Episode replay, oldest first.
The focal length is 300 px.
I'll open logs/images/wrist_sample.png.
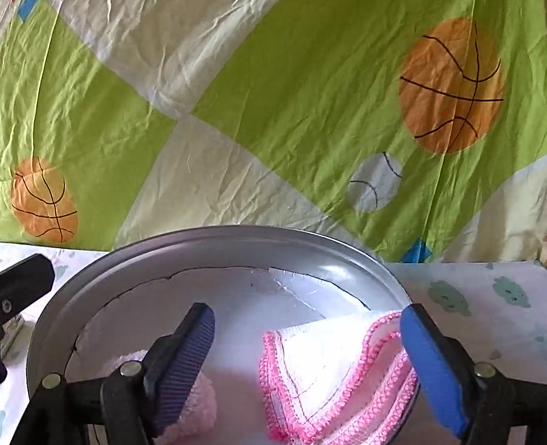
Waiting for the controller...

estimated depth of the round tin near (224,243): 31.4 cm
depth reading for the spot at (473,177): 29.9 cm
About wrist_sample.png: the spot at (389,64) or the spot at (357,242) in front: the spot at (389,64)
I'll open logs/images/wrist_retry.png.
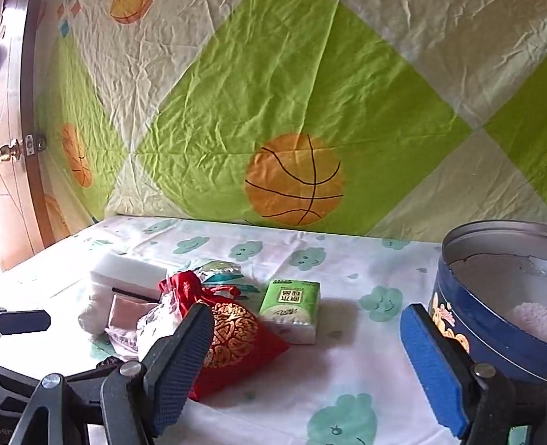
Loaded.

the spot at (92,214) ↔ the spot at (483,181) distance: 85.0 cm
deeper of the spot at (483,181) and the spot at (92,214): the spot at (92,214)
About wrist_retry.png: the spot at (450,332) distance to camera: 19.4 cm
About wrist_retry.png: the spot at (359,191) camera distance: 40.8 cm
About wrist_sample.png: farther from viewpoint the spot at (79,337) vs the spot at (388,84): the spot at (388,84)
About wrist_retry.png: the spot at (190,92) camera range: 43.0 cm
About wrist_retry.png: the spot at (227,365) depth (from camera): 19.8 cm
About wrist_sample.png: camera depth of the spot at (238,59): 27.4 cm
